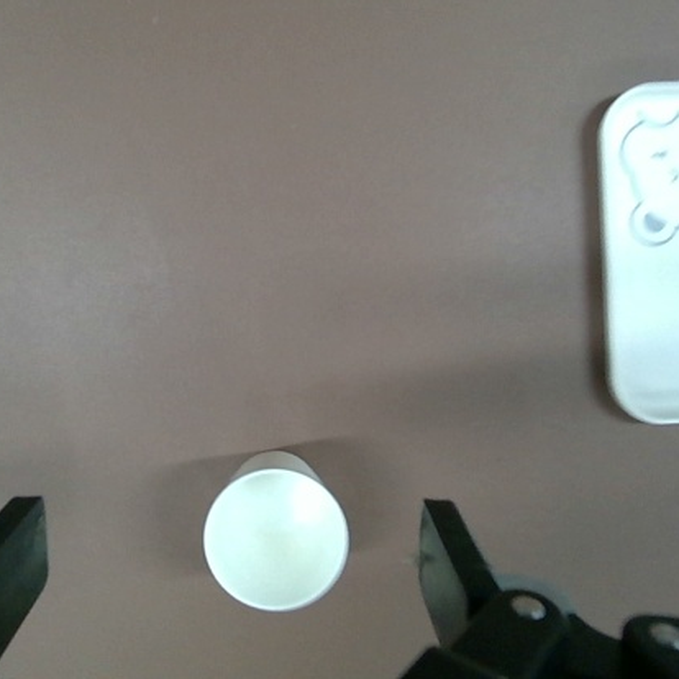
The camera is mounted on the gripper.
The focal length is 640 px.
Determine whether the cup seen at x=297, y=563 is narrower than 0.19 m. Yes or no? yes
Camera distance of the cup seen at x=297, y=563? 34.4 cm
